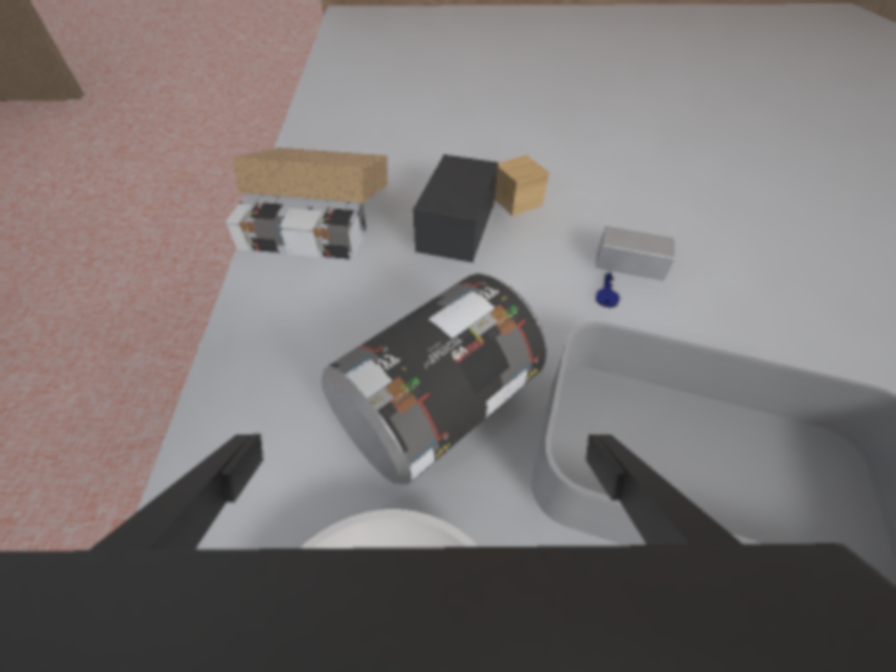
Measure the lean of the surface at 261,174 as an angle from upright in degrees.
about 21°
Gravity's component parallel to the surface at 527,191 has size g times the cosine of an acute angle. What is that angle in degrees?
about 0°
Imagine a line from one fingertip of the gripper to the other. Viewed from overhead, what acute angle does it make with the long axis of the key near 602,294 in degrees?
about 63°
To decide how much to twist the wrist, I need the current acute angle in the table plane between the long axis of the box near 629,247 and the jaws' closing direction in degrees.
about 18°
